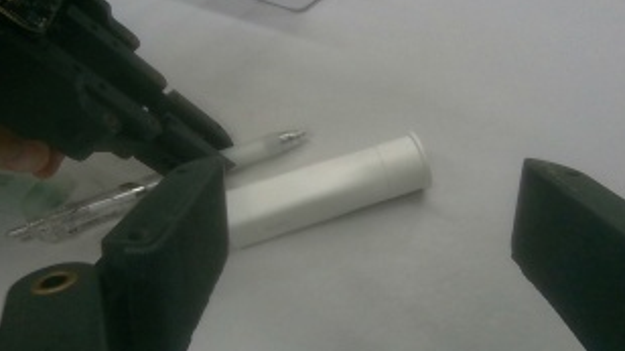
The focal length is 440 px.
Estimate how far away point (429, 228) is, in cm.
19.0
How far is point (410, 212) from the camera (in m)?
0.196
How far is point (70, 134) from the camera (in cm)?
15.4
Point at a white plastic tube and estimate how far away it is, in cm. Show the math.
Position in the image: (327, 189)
Edges: (317, 162), (334, 219)
Apparent size = sqrt((334 - 317)^2 + (219 - 162)^2) = 59 px
Actual size ≈ 2.5 cm
Depth = focal length * actual size / apparent size = 440 * 2.5 / 59 = 18.6 cm
